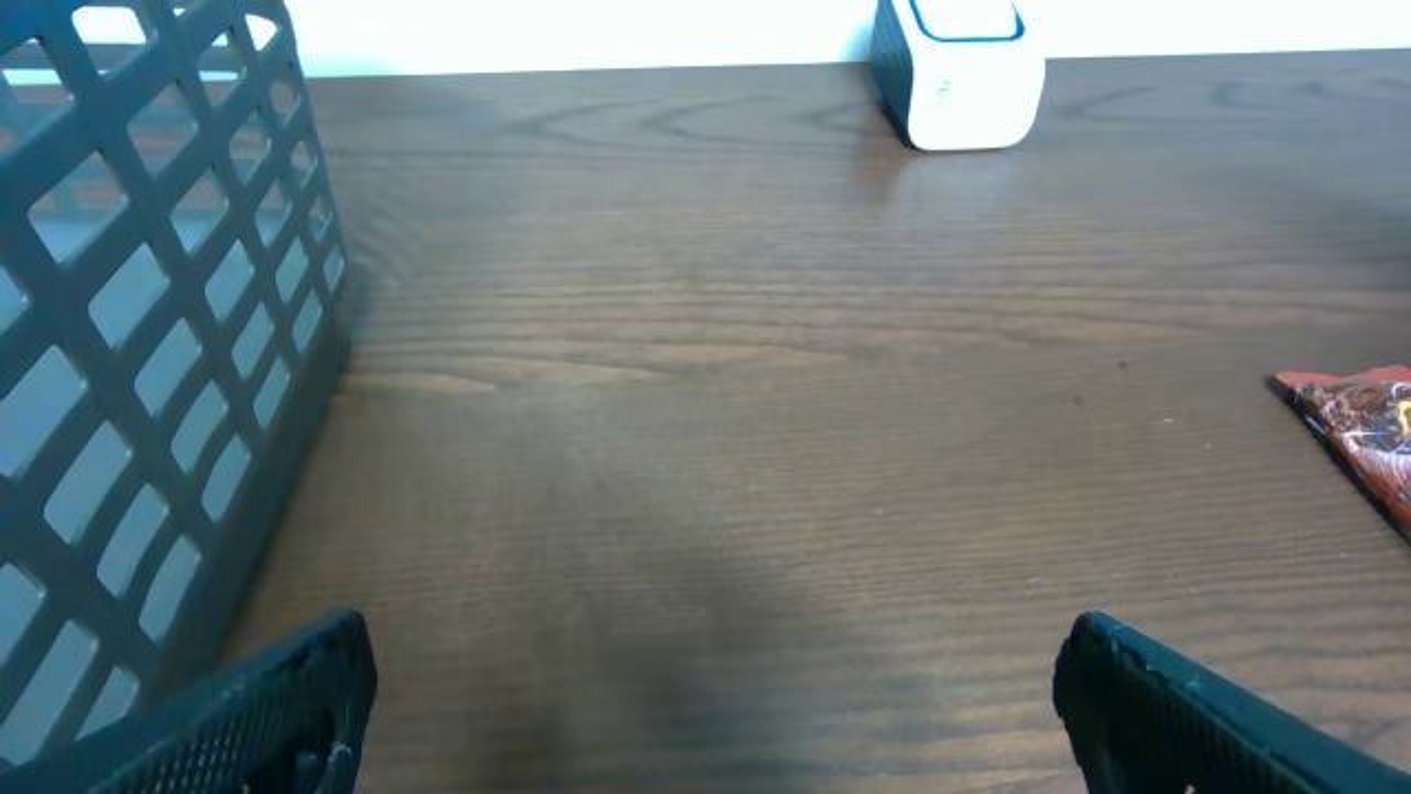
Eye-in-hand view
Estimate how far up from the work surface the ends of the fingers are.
approx. 13.2cm

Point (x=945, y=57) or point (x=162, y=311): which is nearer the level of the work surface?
point (x=945, y=57)

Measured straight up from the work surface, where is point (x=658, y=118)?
approx. 0.0cm

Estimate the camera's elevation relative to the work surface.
approx. 22.4cm

